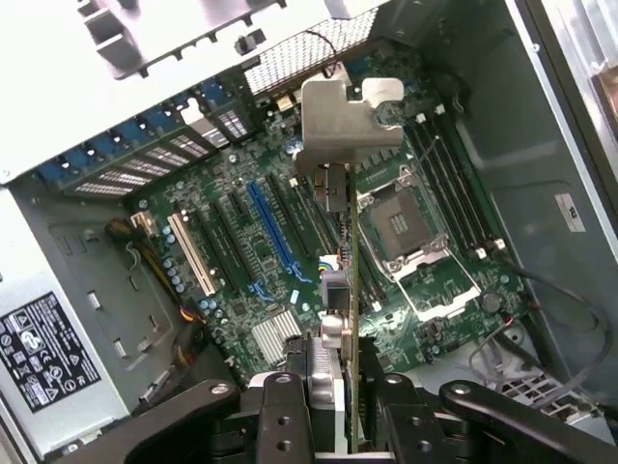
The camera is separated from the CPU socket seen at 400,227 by 37.9 cm.
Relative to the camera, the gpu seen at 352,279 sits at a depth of 12.0 cm.
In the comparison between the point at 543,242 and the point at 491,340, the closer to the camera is the point at 543,242.
